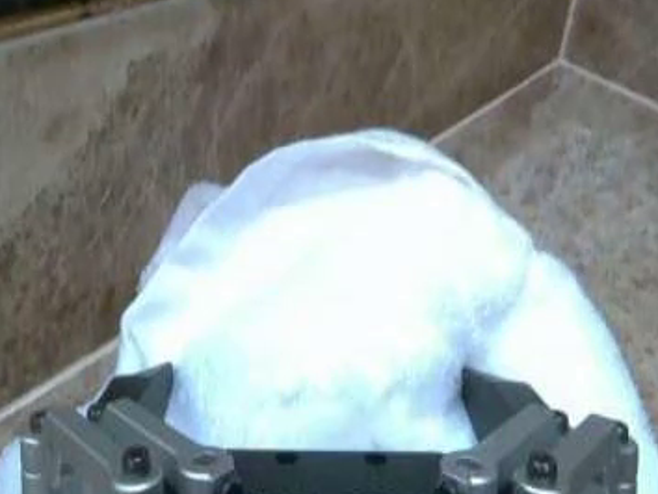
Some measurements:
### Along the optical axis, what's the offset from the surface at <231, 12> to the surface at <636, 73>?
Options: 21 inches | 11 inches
11 inches

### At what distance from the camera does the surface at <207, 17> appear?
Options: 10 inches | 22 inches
10 inches

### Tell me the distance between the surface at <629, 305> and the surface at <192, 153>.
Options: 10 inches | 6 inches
10 inches

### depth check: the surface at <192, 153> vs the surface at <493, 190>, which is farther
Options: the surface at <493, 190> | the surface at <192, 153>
the surface at <493, 190>

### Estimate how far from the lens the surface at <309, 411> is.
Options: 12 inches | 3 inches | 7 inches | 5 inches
7 inches

